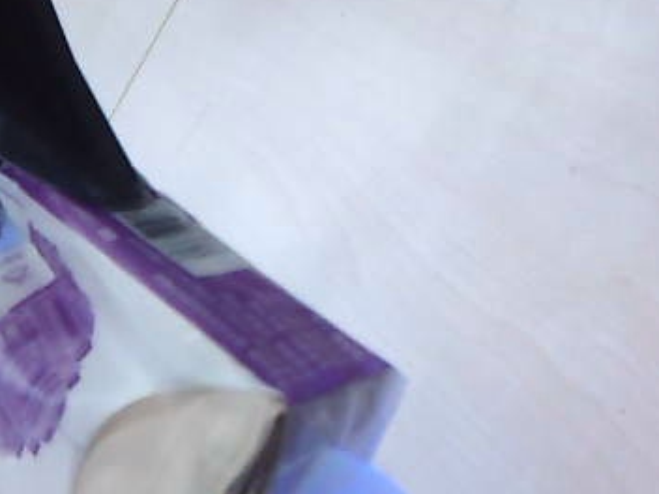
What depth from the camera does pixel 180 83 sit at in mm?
488

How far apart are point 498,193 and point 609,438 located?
0.09m

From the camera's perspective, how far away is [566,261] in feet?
0.91

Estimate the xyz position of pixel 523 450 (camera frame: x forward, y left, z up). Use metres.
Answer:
(0.270, -0.059, -0.062)

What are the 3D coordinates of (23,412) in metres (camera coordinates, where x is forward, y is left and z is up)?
(0.121, 0.044, -0.024)

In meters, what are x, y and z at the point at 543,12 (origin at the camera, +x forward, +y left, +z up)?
(0.313, -0.078, 0.086)

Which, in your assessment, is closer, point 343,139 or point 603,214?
point 603,214

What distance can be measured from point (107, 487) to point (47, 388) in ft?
0.07

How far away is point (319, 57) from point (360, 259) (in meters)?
0.11

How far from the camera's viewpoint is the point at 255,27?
44.7 cm

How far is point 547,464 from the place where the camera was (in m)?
0.26

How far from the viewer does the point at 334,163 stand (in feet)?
1.22

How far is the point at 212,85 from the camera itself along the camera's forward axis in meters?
0.46

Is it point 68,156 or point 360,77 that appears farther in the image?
point 360,77

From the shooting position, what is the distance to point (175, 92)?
19.20 inches

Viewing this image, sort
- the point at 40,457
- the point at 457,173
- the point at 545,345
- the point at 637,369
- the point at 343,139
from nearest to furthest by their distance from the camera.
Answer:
the point at 40,457, the point at 637,369, the point at 545,345, the point at 457,173, the point at 343,139

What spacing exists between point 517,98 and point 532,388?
0.10 metres

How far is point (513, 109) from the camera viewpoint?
30.9cm

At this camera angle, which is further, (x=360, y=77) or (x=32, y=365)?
(x=360, y=77)

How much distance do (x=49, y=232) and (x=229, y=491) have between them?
5.4 centimetres

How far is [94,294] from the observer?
118 mm

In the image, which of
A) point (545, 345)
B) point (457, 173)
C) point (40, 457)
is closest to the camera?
point (40, 457)

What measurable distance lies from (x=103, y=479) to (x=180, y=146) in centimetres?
37.5
